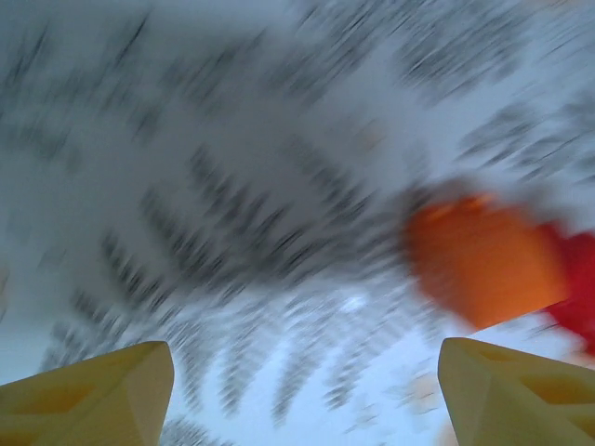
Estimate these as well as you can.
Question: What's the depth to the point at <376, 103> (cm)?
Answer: 12.0

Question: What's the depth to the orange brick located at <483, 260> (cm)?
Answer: 11.0

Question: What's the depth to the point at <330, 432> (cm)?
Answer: 13.9

